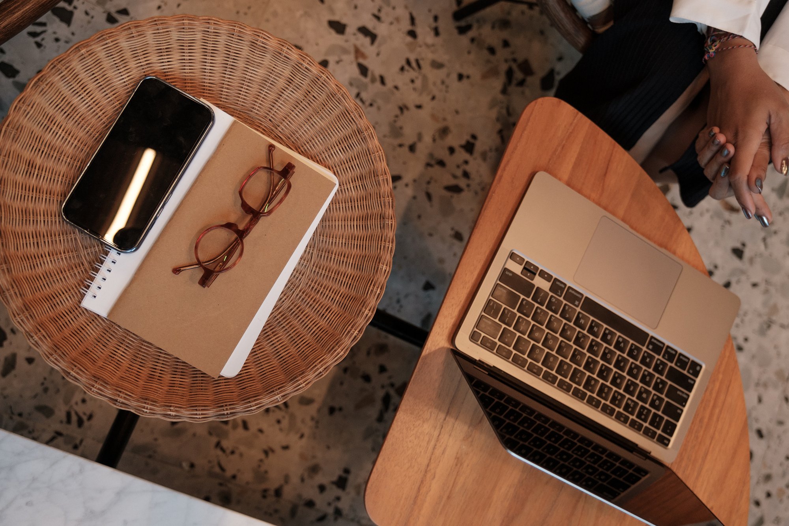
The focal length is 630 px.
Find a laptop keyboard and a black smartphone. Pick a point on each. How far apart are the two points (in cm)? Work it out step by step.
Laptop keyboard: at (586, 351), depth ≈ 66.3 cm
Black smartphone: at (137, 165), depth ≈ 60.7 cm
Offset across the image ≈ 49.0 cm
Depth offset = 66.3 - 60.7 = 5.6 cm
Straight-line distance = √(offset across the image² + depth offset²) = √(49.0² + 5.6²) = 49.3 cm
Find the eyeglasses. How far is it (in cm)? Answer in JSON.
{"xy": [232, 229], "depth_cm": 61.3}
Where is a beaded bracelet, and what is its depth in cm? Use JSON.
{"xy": [719, 41], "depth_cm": 70.9}
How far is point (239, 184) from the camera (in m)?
0.625
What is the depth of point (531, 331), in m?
0.650
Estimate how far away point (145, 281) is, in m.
0.607
